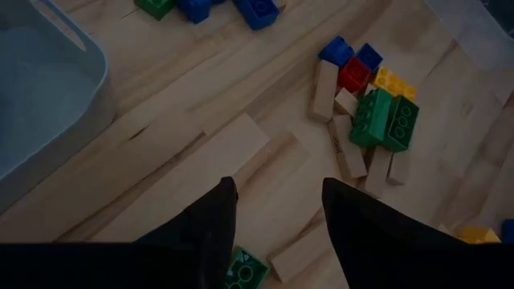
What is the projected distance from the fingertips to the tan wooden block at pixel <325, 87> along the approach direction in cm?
22.3
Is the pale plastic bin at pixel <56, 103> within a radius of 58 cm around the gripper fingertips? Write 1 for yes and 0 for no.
1
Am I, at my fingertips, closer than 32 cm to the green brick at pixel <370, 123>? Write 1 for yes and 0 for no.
1
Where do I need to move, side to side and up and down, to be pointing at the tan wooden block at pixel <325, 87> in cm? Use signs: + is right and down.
+7.0, -1.6
